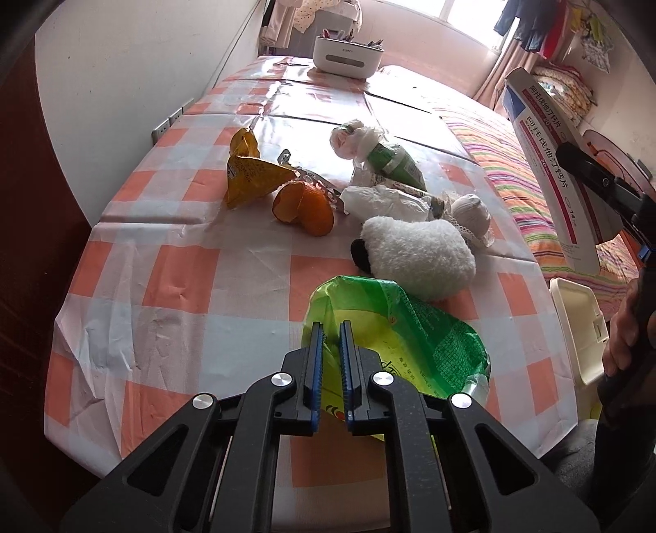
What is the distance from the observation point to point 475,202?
0.751ft

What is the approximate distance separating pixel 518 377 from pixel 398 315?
0.16 m

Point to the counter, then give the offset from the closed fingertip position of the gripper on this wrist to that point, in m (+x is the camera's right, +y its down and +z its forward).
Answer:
[172, 279], offset (-0.116, -0.028, 0.032)

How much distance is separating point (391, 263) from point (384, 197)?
7.5 centimetres

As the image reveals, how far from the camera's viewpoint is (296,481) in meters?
0.11

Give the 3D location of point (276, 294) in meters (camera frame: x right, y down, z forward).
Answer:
(-0.037, 0.017, 0.176)

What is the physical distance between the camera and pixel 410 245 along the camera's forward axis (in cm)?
17.2

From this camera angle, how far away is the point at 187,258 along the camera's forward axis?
0.575ft

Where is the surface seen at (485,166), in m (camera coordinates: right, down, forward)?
(0.354, -0.235, 0.458)

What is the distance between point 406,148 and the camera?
359 millimetres

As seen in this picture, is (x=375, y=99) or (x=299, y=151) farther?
(x=375, y=99)

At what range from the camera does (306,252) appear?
0.20 meters

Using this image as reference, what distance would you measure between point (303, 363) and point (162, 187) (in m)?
0.24

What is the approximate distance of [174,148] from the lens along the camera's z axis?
0.832 ft

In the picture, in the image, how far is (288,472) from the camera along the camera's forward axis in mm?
111

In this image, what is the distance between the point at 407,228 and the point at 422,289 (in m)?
0.05

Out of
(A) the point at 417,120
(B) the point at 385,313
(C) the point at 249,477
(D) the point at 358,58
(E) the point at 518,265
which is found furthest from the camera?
(D) the point at 358,58

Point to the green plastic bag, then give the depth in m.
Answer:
[414, 340], 0.137 m

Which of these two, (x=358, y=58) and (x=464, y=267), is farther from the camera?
(x=358, y=58)
